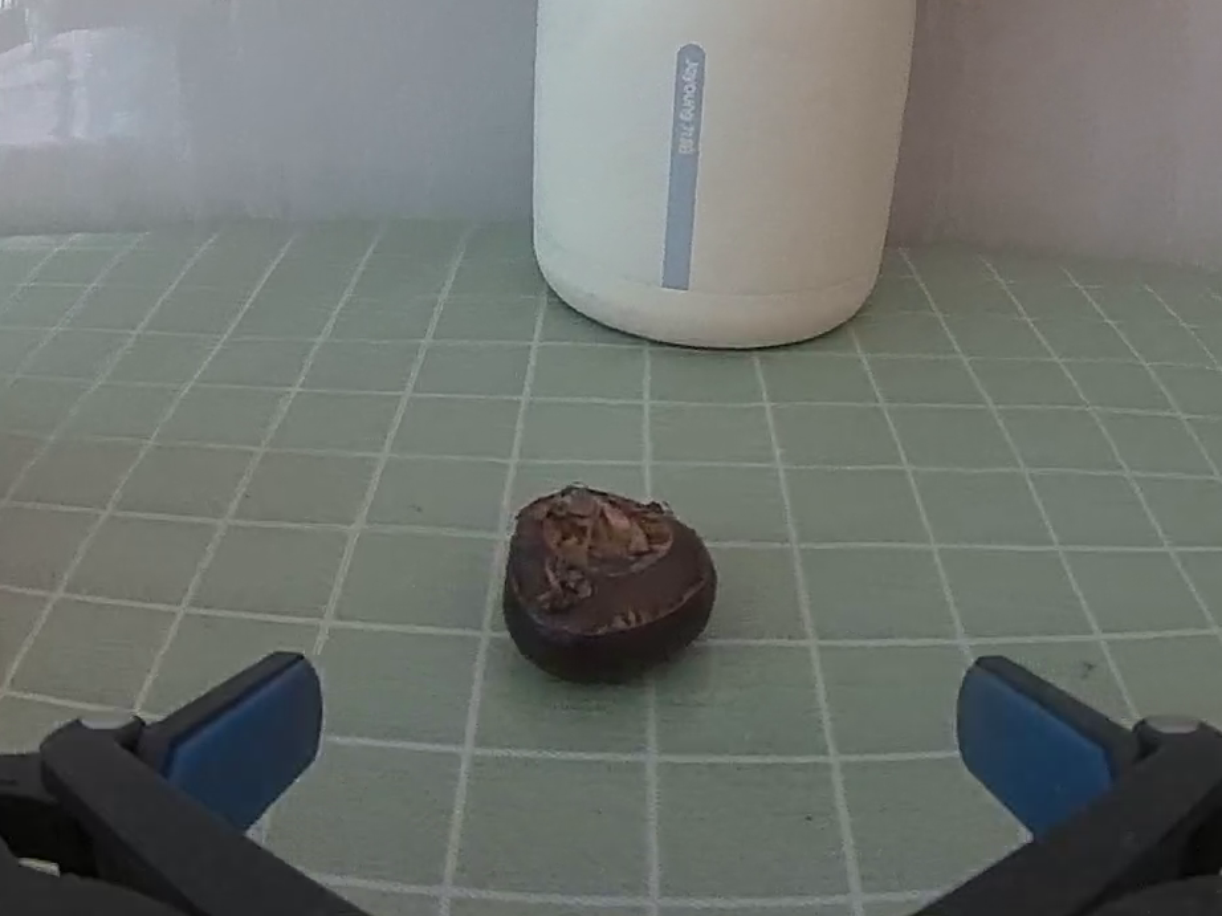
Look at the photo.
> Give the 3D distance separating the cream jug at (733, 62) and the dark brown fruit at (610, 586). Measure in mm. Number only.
165
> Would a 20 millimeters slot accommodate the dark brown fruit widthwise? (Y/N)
N
